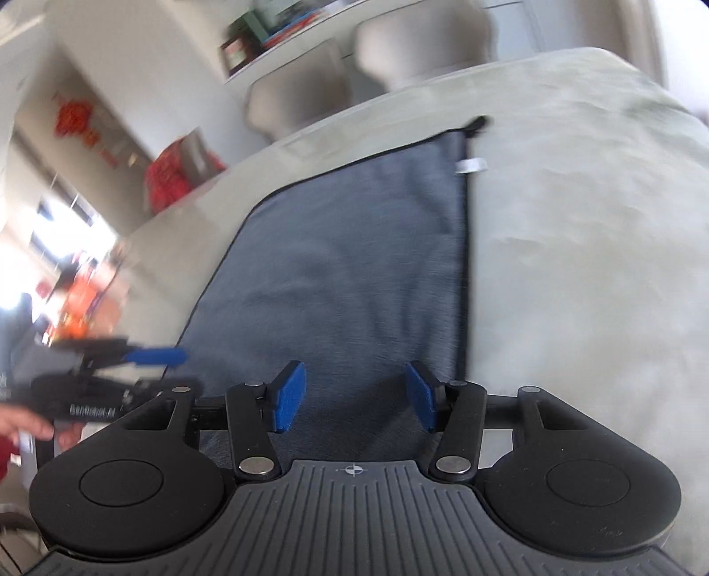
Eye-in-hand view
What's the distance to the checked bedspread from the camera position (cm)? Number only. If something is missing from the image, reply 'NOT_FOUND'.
NOT_FOUND
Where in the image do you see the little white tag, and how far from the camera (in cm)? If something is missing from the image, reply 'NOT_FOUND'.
<470, 166>, 25.0 cm
